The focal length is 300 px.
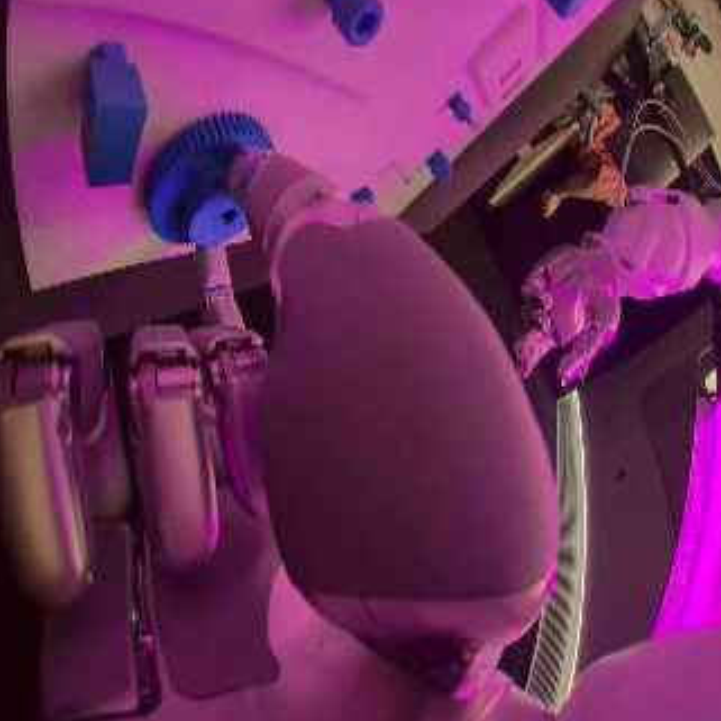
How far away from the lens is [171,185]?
0.091 meters

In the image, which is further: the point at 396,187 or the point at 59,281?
the point at 396,187

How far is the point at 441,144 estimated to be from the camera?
0.845 feet

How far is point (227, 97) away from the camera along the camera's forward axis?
0.080 metres

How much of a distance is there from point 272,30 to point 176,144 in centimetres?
4.8

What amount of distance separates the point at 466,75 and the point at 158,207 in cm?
20.3

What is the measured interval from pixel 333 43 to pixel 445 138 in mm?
209

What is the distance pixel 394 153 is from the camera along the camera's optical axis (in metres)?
0.210

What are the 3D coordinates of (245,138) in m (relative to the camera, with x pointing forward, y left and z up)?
(0.095, 0.041, 0.067)

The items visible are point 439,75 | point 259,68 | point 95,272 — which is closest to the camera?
point 259,68

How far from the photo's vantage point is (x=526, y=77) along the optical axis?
0.223m

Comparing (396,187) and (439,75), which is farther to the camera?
(396,187)

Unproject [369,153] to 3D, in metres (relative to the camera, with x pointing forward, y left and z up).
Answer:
(0.187, -0.010, 0.112)

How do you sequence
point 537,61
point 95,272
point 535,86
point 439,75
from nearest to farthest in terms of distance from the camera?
point 95,272 → point 439,75 → point 537,61 → point 535,86

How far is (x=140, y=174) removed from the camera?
8.1cm

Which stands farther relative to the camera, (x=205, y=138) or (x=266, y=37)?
(x=205, y=138)

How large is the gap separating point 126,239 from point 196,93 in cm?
7.1

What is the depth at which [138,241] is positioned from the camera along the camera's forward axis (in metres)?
0.113

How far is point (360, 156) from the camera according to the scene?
7.18 inches

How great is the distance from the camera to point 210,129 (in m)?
0.083

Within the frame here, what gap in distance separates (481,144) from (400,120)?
247 mm

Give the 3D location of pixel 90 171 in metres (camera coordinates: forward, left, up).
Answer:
(0.044, 0.060, 0.033)

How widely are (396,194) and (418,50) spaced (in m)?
0.196
